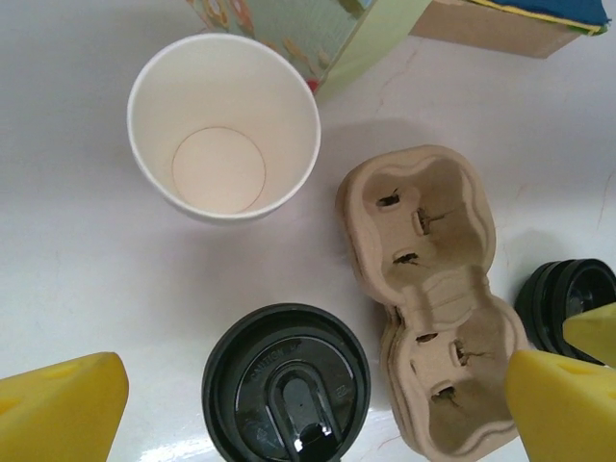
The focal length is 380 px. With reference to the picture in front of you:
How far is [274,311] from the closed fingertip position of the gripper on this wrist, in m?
0.103

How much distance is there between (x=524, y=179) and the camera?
36.9 cm

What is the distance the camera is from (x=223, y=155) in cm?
25.8

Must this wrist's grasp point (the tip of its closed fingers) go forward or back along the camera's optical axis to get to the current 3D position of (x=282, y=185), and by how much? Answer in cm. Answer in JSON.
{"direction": "forward", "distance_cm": 12.1}

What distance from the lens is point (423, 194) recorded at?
300mm

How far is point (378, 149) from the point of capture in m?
0.327

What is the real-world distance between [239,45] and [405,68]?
213 mm

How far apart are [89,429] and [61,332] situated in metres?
0.204

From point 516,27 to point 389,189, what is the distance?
0.205m

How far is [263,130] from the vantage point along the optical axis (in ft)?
0.800

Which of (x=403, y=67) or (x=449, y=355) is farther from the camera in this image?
(x=403, y=67)

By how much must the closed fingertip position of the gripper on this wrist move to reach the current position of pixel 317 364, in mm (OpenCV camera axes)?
(3, 31, 93)

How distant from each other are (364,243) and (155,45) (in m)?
0.216

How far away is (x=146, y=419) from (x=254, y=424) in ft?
0.401

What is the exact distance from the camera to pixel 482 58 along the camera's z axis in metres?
0.371

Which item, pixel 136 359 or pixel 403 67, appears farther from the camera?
pixel 403 67

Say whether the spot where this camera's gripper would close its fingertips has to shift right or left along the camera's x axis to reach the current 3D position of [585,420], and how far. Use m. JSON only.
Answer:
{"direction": "right", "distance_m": 0.048}

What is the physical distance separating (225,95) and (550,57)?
0.366 metres

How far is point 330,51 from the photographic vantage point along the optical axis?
0.206 m

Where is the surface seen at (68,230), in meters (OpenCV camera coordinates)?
(-0.162, 0.000, 0.254)

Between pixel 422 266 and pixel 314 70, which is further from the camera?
pixel 422 266

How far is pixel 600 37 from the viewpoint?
1.383 feet

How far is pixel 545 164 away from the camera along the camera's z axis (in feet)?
1.241

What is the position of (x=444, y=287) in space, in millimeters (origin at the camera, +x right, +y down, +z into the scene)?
(91, 38, 253)

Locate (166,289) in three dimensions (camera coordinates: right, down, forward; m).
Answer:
(-0.101, 0.042, 0.267)

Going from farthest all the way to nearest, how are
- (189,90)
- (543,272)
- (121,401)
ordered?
1. (543,272)
2. (189,90)
3. (121,401)

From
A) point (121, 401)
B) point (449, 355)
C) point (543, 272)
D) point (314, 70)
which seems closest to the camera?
point (121, 401)
